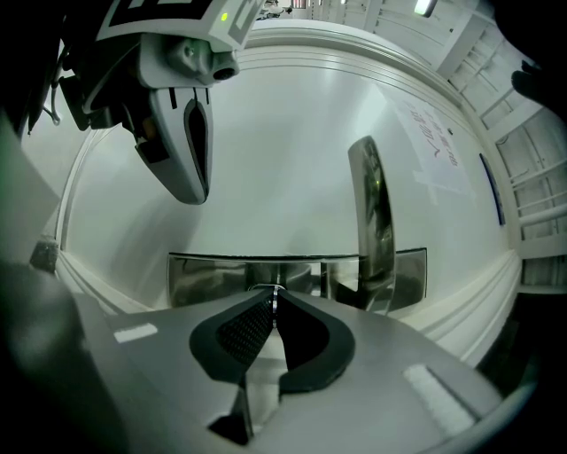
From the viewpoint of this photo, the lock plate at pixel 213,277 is 4.8 inches away.
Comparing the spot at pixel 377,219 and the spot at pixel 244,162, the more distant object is the spot at pixel 244,162.
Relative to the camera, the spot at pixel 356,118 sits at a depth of 6.6 inches.
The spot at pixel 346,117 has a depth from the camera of 6.6 inches.
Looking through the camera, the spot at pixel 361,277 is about 3.0 inches away.
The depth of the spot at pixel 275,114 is 6.7 inches.
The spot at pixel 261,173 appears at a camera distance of 5.9 inches.
